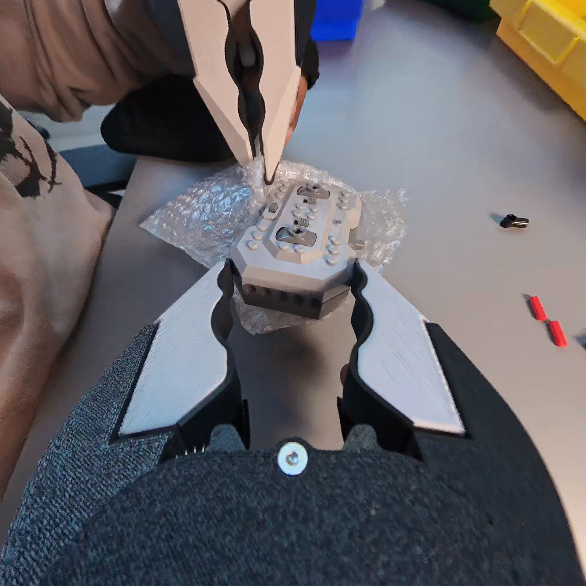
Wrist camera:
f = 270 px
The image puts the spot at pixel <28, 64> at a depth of 25.1 cm.
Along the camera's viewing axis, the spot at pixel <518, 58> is 28.8 cm out.
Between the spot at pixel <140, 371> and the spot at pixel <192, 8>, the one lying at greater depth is the spot at pixel <192, 8>.
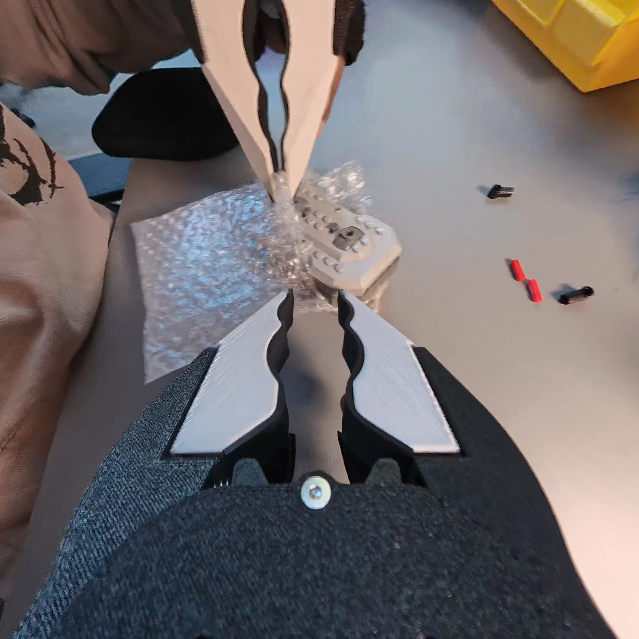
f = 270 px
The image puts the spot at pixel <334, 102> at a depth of 28.2 cm.
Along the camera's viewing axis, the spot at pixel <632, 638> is 11.9 cm out.
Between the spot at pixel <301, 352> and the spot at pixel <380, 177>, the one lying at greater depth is the spot at pixel <380, 177>.
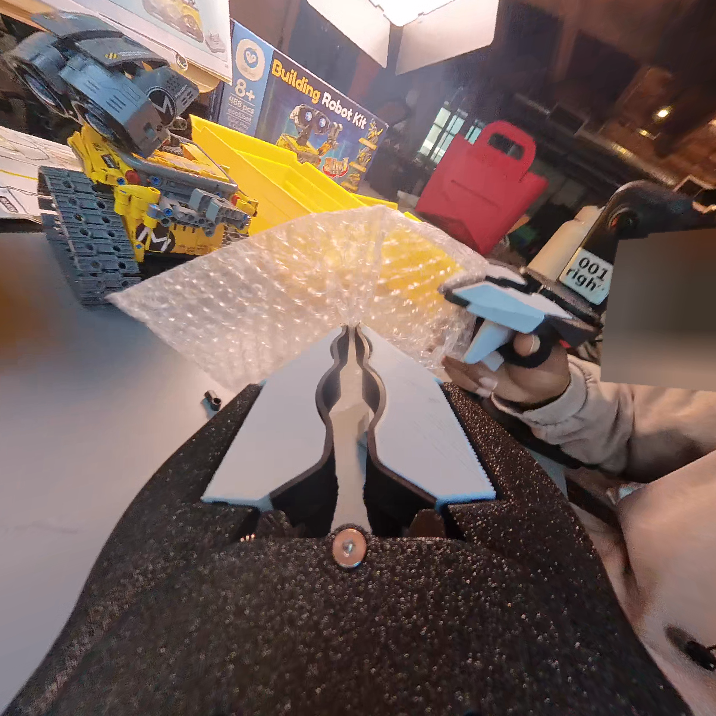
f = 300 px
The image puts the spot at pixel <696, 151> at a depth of 407.2 cm.
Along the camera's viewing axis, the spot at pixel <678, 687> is 18.2 cm out.
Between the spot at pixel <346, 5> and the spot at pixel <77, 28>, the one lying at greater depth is the spot at pixel <346, 5>.
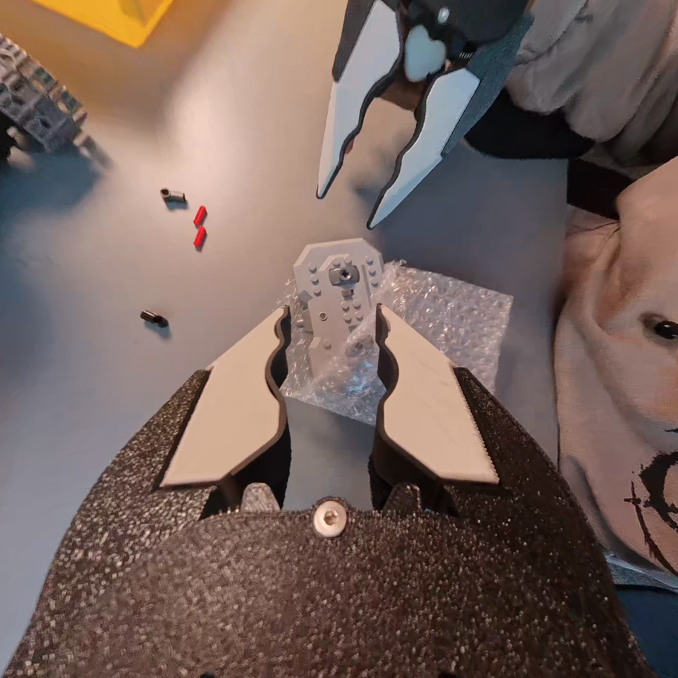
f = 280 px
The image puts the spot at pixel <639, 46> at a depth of 23.6 cm.
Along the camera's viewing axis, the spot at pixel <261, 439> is 7.1 cm out.
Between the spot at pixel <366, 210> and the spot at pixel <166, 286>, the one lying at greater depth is the spot at pixel <366, 210>.
